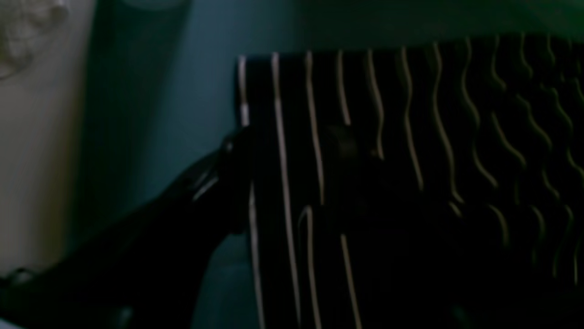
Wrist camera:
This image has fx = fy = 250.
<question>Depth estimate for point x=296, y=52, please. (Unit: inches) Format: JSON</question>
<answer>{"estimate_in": 8.4}</answer>
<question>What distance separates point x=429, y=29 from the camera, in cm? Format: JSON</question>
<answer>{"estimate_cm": 22.5}</answer>
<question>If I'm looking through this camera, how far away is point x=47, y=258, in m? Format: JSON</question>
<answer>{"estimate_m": 0.168}</answer>
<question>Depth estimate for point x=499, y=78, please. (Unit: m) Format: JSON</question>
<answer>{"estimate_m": 0.214}</answer>
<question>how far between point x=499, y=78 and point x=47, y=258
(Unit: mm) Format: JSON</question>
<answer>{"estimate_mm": 379}</answer>
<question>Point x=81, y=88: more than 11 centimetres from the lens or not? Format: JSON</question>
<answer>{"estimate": true}</answer>
